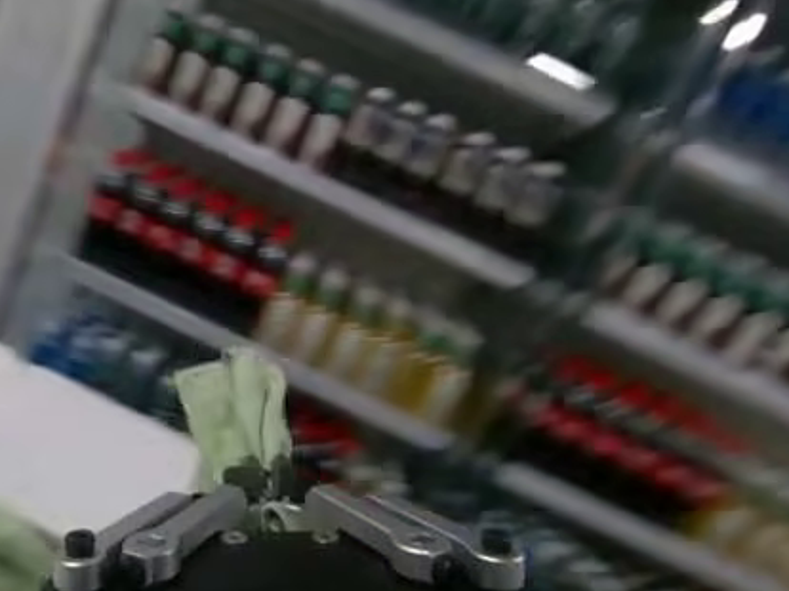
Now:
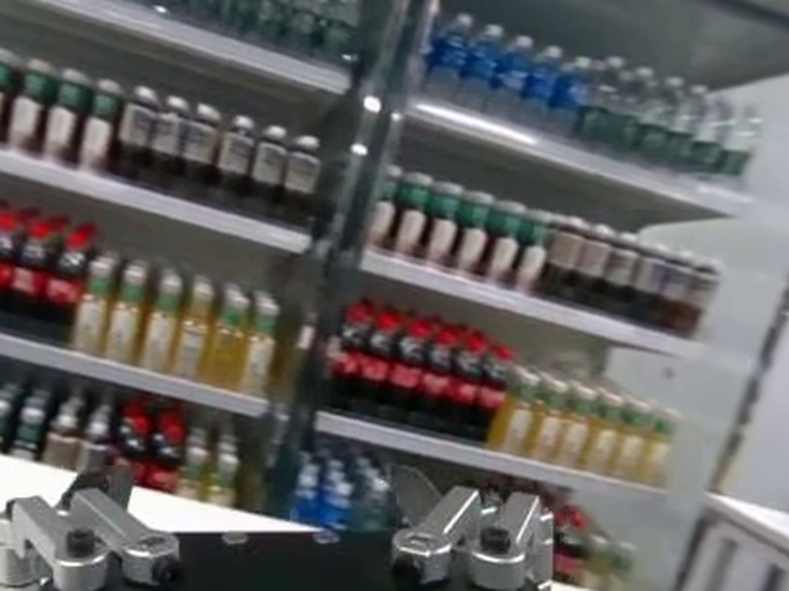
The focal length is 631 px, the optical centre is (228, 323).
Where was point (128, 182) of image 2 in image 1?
[344, 183]
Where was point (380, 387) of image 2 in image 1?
[566, 448]
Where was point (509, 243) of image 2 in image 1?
[764, 319]
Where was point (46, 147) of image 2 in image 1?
[268, 136]
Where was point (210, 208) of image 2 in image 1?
[424, 224]
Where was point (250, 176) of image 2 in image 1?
[475, 196]
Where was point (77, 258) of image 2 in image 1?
[278, 252]
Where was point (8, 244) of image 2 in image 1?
[214, 227]
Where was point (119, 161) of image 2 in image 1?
[339, 160]
